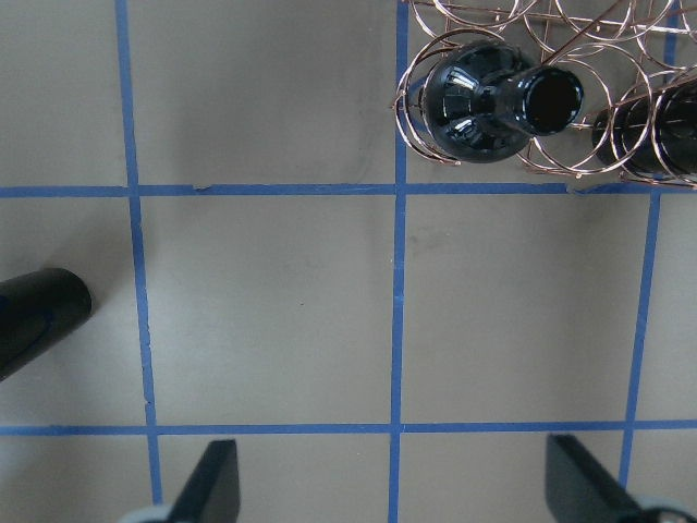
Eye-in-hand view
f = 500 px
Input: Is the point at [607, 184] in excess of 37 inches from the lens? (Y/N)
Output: N.
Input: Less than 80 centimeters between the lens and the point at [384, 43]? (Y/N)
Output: Y.
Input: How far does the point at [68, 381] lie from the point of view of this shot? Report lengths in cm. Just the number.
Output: 49.4
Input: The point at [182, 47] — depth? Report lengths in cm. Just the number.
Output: 43.6
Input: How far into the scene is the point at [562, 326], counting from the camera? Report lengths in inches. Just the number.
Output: 19.2
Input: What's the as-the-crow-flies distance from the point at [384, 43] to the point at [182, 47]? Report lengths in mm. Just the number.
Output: 176
